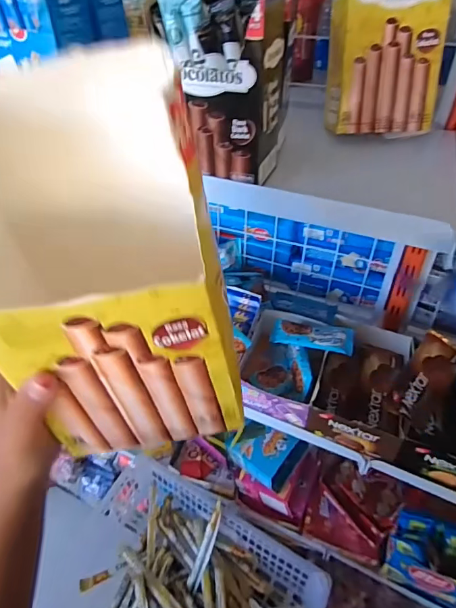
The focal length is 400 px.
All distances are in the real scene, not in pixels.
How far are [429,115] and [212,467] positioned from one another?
2.767ft

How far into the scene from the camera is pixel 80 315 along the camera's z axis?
0.587 feet

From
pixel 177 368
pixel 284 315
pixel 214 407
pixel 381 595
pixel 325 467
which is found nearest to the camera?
pixel 177 368

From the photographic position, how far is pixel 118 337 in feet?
0.631

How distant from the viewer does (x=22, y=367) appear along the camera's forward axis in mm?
205

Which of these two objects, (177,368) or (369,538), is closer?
(177,368)

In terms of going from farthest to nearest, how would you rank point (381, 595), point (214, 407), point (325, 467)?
1. point (381, 595)
2. point (325, 467)
3. point (214, 407)

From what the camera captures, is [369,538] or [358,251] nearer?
[358,251]

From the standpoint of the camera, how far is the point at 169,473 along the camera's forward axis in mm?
947

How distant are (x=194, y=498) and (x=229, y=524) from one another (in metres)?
0.088

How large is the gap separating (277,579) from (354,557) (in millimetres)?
156

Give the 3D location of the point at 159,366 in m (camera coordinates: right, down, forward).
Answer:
(-0.036, 0.031, 0.214)

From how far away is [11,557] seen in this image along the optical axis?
28.3 cm

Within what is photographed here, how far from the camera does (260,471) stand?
2.793ft

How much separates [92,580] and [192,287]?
892 mm

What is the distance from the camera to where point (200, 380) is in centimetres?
22.7

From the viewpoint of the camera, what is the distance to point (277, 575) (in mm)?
879

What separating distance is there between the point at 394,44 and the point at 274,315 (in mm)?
468

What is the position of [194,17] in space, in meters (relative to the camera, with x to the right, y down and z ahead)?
(-0.027, -0.238, 0.302)

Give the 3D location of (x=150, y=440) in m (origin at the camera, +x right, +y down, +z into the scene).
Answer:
(-0.048, 0.083, 0.263)

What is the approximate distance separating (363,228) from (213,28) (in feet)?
0.727

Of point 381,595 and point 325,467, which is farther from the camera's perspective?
point 381,595

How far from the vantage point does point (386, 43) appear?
1.373 feet
